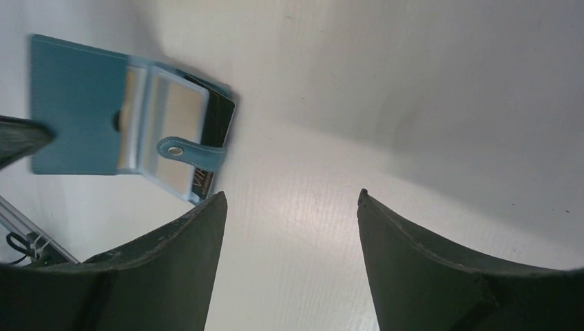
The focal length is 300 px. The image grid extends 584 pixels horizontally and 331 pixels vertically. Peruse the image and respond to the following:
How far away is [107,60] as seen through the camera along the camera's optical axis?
0.694ft

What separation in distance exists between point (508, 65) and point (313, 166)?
0.369ft

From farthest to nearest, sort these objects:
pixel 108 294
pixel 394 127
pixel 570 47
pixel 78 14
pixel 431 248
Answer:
pixel 78 14 → pixel 394 127 → pixel 570 47 → pixel 431 248 → pixel 108 294

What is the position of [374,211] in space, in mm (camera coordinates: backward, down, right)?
(-118, 18, 32)

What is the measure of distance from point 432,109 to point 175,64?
0.20 meters

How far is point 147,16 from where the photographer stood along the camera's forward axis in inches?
9.63

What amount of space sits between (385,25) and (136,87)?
0.19 m

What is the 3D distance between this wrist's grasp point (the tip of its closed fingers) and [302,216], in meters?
0.06

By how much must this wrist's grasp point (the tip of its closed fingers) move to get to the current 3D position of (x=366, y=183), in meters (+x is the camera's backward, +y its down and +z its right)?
(-0.025, -0.007, 0.044)

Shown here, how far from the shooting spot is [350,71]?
16.5cm

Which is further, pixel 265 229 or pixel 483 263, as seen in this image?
pixel 265 229

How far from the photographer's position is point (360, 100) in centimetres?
16.6

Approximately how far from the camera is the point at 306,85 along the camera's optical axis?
0.18 meters

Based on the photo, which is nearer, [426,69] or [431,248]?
[431,248]

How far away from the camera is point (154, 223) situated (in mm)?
307

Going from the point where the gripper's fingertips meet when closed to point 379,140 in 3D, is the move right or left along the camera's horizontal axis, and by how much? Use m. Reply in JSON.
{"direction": "right", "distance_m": 0.049}

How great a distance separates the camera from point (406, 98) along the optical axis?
15.3cm

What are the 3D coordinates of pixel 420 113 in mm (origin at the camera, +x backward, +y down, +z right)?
(-151, -27, 64)

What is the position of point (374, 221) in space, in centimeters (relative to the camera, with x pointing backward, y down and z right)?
(-11.8, 2.2, 3.2)

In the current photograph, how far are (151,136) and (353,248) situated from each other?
7.17 inches

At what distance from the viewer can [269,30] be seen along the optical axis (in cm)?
18.7

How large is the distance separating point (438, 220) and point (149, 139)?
0.22m

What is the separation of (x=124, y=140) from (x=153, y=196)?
74 mm

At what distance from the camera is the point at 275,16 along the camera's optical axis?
0.598ft

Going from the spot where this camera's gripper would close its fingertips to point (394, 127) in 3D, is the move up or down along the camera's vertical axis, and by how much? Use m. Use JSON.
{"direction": "up", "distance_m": 0.037}

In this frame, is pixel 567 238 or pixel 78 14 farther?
pixel 78 14

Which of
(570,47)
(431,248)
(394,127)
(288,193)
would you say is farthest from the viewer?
(288,193)
